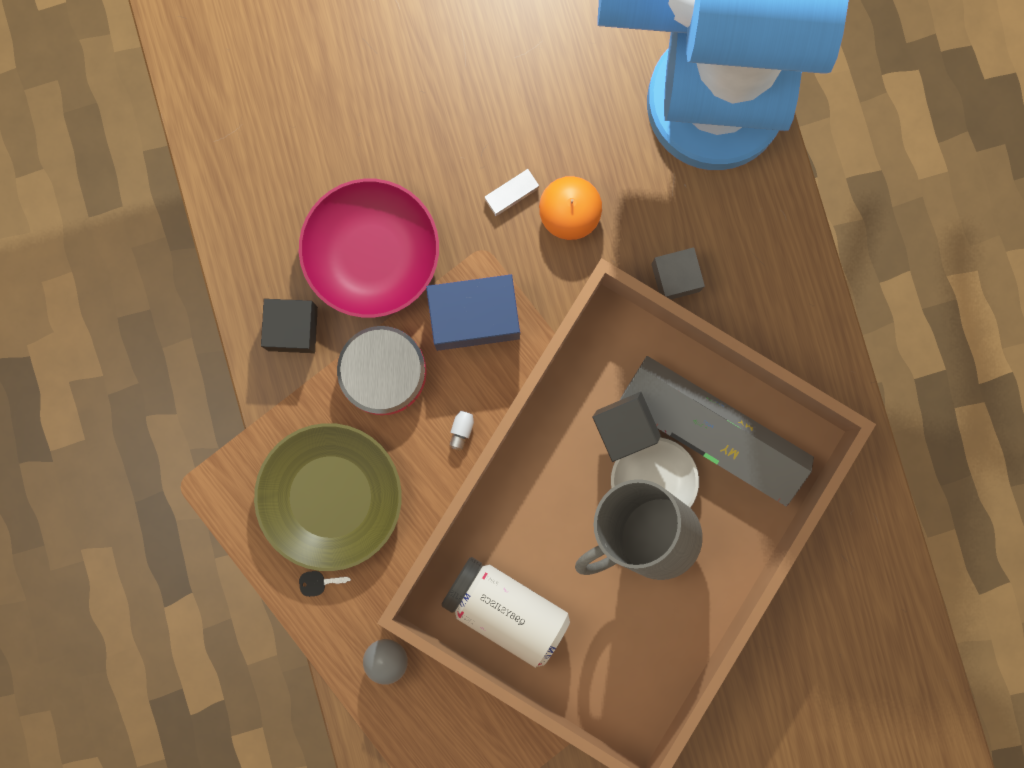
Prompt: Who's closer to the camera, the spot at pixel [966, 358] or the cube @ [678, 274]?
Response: the cube @ [678, 274]

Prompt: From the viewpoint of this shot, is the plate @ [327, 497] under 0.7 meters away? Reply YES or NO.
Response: NO

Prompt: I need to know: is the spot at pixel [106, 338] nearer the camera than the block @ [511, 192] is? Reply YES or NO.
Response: NO

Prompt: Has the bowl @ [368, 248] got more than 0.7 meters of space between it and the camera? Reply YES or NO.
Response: YES

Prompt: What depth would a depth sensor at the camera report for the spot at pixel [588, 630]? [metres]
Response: ~1.51 meters

